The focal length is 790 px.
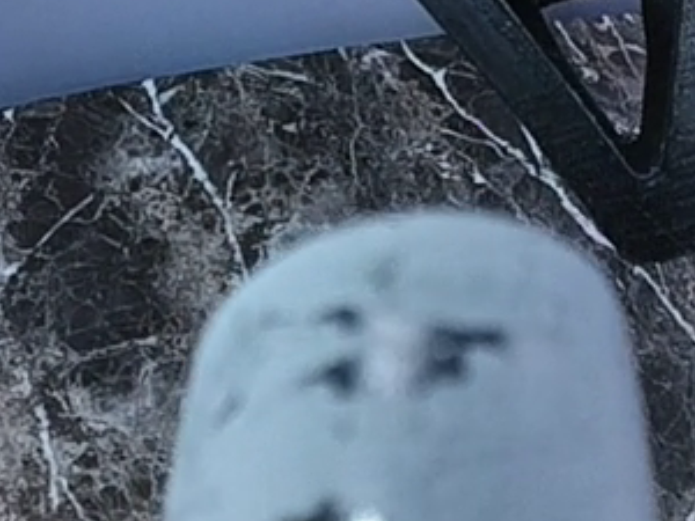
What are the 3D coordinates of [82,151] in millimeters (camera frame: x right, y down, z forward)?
(-142, -58, 407)

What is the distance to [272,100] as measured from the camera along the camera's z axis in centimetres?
44.4

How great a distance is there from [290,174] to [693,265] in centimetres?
21.6

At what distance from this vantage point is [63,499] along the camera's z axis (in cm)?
28.5

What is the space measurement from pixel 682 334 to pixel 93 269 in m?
0.281

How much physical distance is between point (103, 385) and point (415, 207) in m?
0.178

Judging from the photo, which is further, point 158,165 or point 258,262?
point 158,165

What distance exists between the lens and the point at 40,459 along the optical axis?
294 millimetres

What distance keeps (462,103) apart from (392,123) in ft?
0.159

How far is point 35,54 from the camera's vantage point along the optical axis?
45.7cm

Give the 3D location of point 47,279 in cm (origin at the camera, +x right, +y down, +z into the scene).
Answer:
(-14.0, 0.9, 35.2)

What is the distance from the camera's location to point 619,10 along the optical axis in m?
0.552

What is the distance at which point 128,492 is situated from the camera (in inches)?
11.44

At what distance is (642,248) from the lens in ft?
0.429

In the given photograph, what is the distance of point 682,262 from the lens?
389mm

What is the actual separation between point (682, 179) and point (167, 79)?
376mm

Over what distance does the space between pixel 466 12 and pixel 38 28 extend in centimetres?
39.9

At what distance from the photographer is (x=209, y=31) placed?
0.483 metres

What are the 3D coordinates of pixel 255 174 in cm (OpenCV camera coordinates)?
(-4.7, -4.4, 40.5)
